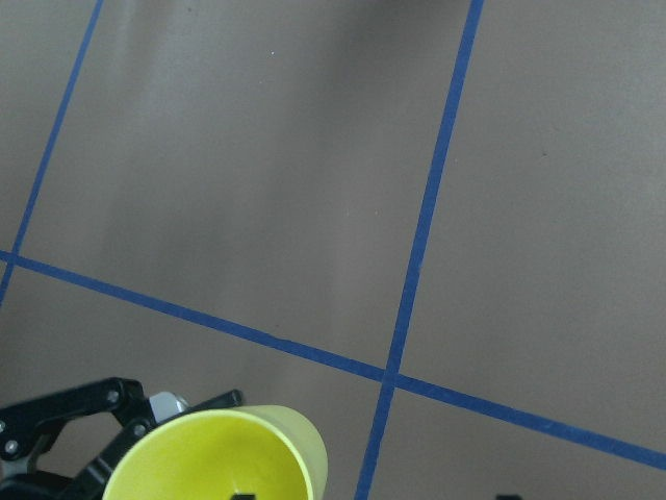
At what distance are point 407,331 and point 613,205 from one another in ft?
0.562

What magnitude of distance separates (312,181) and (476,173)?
13.3 centimetres

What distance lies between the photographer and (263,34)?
45.1 centimetres

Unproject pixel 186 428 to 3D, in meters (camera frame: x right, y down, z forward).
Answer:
(-0.061, 0.075, 0.199)

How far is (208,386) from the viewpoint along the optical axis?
1.315ft

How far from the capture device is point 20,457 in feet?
0.738

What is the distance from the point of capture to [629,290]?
32.5 cm

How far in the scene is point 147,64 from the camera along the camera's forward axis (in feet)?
1.597

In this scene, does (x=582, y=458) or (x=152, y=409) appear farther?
(x=582, y=458)

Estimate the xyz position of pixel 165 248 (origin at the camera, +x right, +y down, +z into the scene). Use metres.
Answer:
(-0.153, 0.000, 0.438)

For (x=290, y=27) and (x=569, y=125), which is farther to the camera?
(x=290, y=27)

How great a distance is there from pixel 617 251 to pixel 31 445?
1.207 feet

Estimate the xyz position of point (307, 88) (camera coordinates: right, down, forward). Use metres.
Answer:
(-0.023, -0.142, 0.426)

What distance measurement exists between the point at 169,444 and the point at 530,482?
0.245 meters

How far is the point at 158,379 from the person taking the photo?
0.415 m

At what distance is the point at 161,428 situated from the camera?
7.72 inches

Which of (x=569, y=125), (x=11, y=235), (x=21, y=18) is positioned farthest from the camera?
(x=21, y=18)

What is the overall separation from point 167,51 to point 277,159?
179 millimetres

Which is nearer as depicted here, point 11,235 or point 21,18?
point 11,235

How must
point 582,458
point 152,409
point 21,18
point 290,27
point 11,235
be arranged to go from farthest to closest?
point 21,18, point 11,235, point 290,27, point 582,458, point 152,409

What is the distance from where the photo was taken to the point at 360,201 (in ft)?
1.287

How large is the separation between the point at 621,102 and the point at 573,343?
0.179 meters

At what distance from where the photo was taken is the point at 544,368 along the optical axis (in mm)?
331
